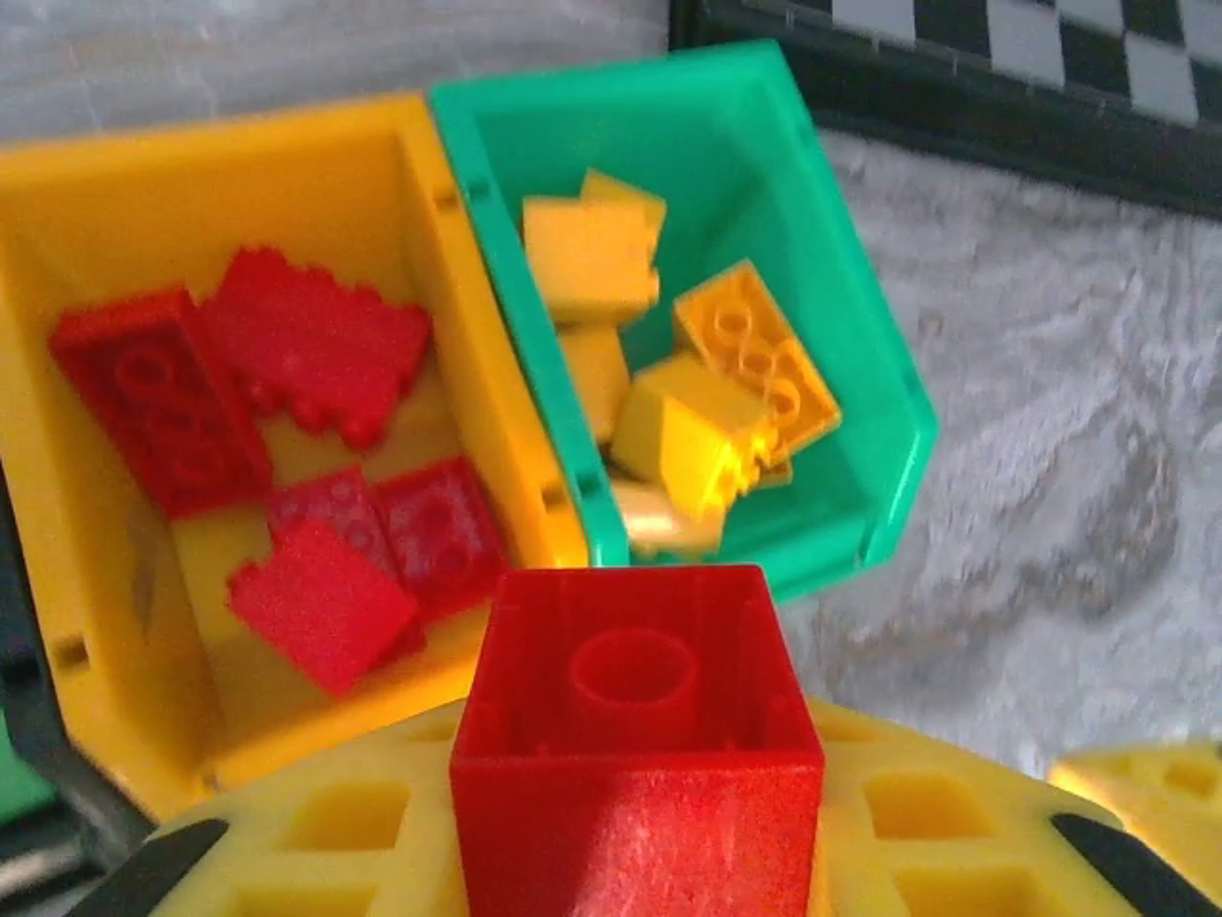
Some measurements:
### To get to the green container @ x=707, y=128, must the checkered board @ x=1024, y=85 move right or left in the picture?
left

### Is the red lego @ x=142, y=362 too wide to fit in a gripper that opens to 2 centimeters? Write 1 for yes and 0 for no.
1

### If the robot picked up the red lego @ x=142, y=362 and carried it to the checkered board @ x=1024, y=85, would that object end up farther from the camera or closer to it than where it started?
farther

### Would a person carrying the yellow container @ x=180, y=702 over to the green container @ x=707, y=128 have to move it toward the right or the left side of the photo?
right

